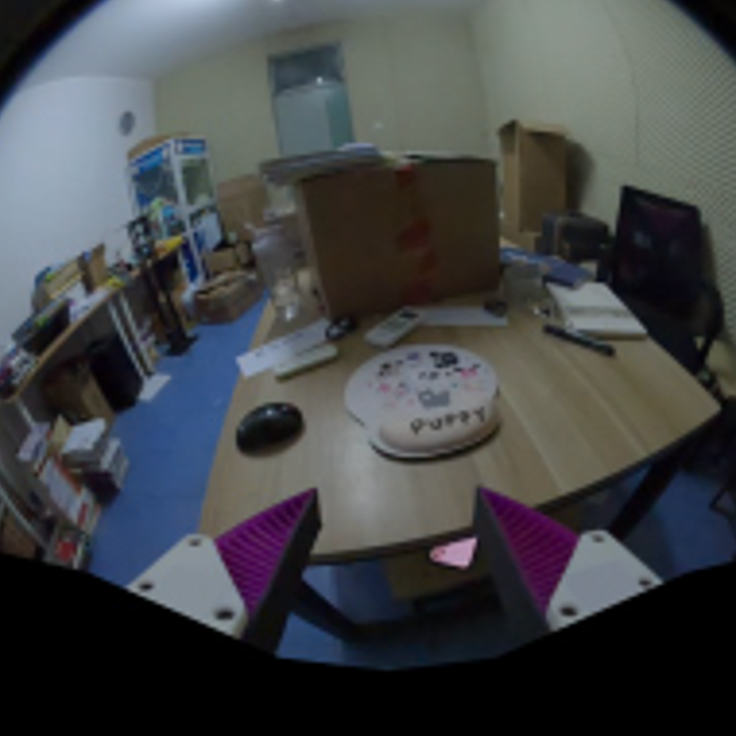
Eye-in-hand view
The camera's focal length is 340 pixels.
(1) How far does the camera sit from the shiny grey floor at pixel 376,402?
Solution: Not in view.
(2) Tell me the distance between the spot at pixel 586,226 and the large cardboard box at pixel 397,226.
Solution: 1.71 metres.
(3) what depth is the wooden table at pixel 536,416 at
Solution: 0.42 metres.
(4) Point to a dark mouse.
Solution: 269,424
